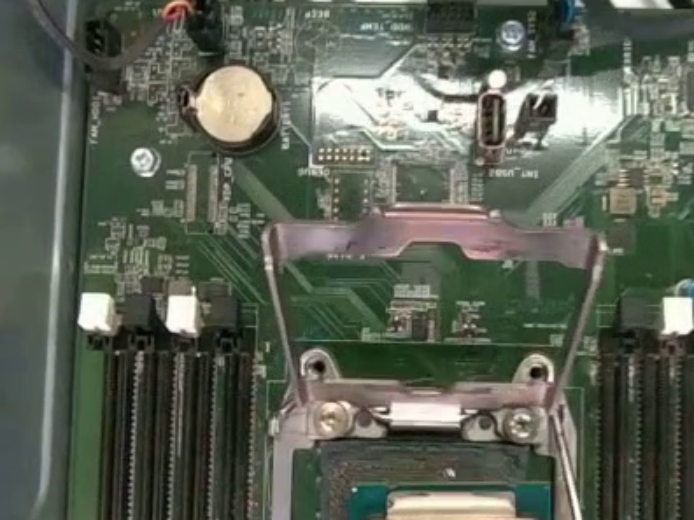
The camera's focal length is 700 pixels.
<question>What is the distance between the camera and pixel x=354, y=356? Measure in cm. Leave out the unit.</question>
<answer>17.6</answer>
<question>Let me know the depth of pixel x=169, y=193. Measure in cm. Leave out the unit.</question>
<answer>18.6</answer>
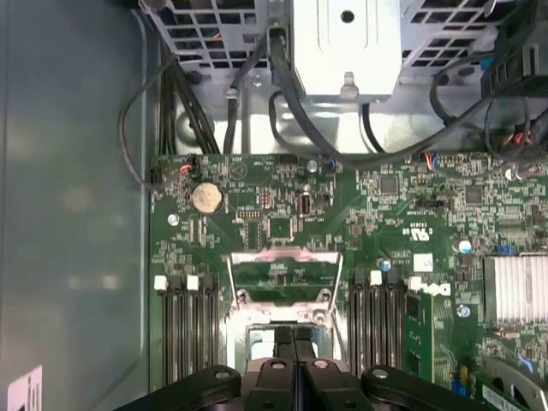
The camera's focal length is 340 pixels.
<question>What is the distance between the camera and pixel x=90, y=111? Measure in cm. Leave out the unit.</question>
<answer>16.2</answer>
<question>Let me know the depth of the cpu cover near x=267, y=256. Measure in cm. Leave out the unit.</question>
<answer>22.7</answer>
